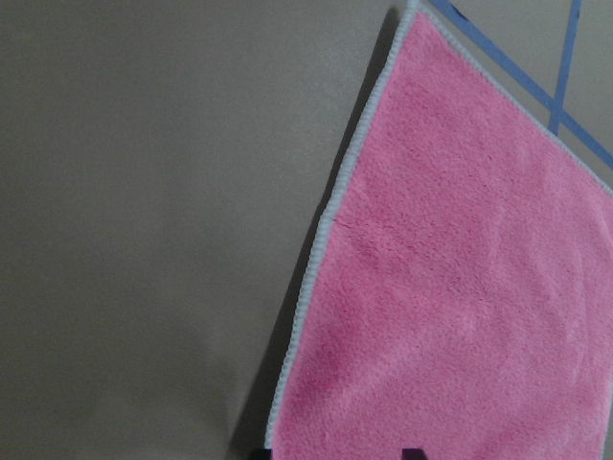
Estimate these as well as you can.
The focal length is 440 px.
1. Compare the depth of the point at (25, 104) and the point at (250, 260). Which is farther?
point at (250, 260)
2. What's the depth of the point at (345, 90) in this frame, in inches? Leave out the unit.
8.3
3. Measure the straight-line distance from the point at (402, 271) to the point at (25, 104). Answer in inches. Leave out the unit.
6.5
4. Who's closer to the camera, the point at (15, 368) or the point at (402, 271)?
point at (15, 368)
